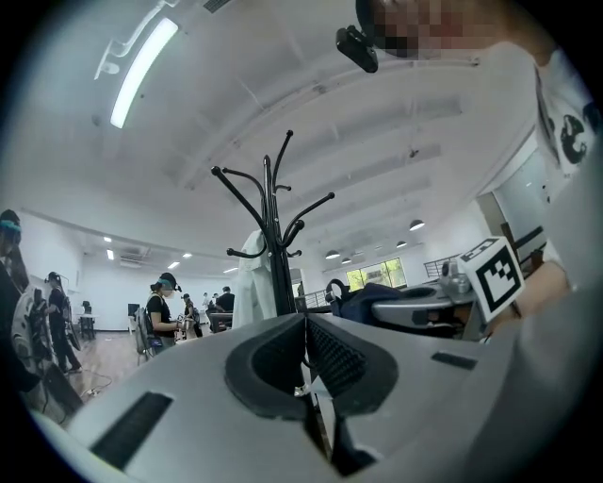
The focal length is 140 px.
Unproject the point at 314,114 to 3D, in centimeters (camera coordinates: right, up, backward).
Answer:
(17.3, 192.4, -172.8)

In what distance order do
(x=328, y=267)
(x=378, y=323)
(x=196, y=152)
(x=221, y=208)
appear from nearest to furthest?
1. (x=378, y=323)
2. (x=196, y=152)
3. (x=221, y=208)
4. (x=328, y=267)

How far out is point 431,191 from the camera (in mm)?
3990

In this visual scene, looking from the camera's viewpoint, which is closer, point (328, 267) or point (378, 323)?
point (378, 323)

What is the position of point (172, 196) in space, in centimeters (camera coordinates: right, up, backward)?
(-249.0, 86.3, -210.0)

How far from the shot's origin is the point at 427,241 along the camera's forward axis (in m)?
5.13

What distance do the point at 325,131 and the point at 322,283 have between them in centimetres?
532.3

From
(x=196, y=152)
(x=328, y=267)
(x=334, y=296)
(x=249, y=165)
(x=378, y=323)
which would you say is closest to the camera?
(x=378, y=323)

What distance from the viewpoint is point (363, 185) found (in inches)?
138.24

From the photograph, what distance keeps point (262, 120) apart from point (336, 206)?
10.287ft

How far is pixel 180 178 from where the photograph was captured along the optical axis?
205.1cm

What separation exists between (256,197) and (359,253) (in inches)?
186.93

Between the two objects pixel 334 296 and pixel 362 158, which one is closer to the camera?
pixel 334 296

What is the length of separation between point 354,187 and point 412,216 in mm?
3193

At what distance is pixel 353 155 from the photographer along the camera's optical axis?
102.51 inches

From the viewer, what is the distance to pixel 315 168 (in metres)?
2.82

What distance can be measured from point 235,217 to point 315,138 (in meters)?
2.71

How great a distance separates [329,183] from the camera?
331.9 cm

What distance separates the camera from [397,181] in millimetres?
3465

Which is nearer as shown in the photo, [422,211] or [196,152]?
[196,152]

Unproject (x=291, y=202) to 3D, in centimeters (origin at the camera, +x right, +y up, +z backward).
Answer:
(-30.2, 106.3, -375.6)

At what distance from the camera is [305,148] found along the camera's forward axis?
7.647 ft

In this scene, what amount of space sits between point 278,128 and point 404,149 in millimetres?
2780
